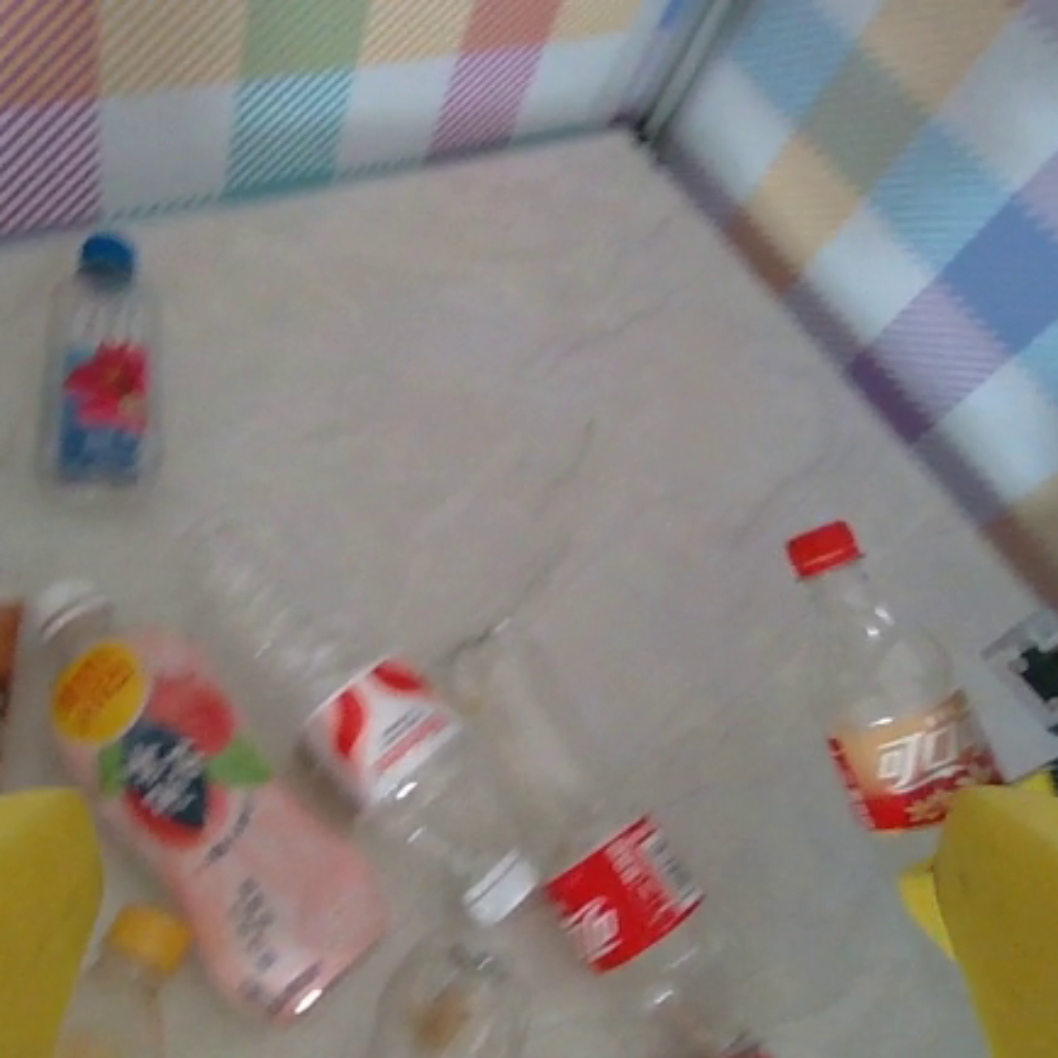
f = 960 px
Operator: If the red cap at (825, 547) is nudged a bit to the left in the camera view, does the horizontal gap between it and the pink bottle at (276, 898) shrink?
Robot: yes
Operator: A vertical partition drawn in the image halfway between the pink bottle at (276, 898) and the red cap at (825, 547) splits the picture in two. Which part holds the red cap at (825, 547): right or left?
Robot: right
